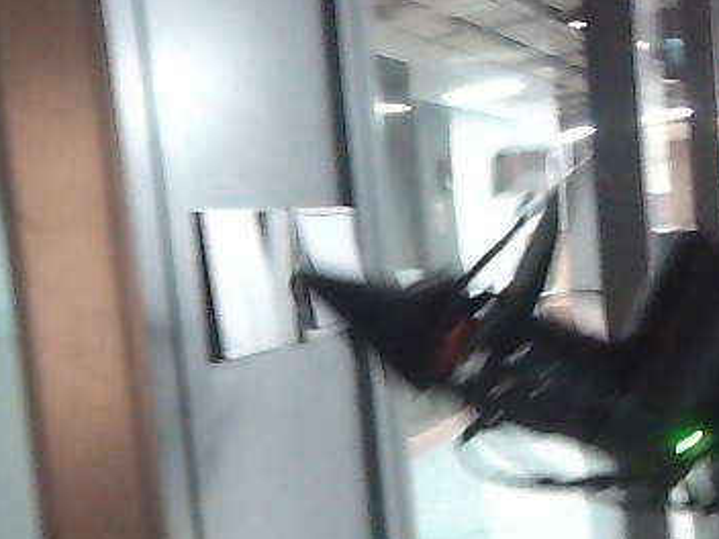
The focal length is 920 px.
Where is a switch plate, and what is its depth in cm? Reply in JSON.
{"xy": [274, 276], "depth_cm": 63.6}
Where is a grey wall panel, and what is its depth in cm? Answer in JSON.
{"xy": [254, 505], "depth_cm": 60.0}
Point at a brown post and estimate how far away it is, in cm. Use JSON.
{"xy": [50, 239], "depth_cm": 53.6}
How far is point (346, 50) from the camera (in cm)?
74.6
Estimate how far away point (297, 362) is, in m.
0.670
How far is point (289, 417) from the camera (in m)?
0.652
